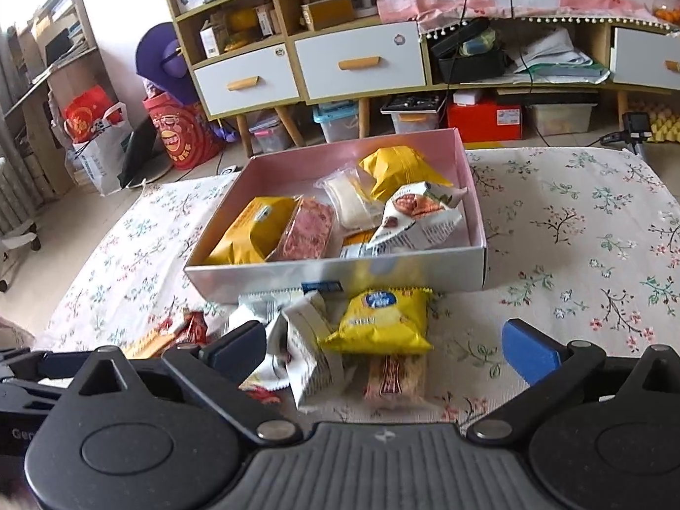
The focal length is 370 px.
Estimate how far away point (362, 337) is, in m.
0.211
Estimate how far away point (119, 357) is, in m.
0.070
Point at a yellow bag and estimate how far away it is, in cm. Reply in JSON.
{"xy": [254, 234], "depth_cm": 30.6}
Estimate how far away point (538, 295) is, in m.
0.268
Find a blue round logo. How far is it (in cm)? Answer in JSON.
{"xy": [377, 299], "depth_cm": 25.6}
